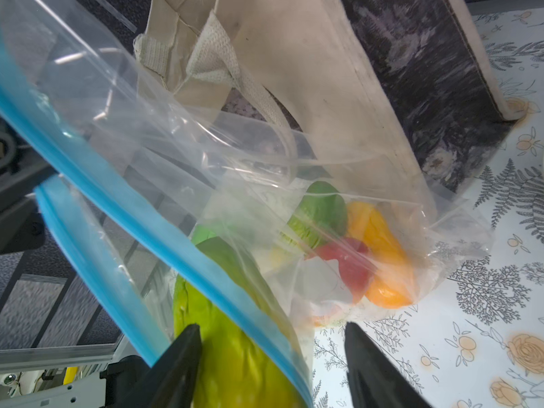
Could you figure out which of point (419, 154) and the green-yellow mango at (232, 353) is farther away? point (419, 154)
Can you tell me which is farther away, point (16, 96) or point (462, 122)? point (462, 122)
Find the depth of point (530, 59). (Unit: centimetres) 26.9 cm
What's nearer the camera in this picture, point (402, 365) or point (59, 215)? point (59, 215)
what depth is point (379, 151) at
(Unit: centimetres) 22.2 cm
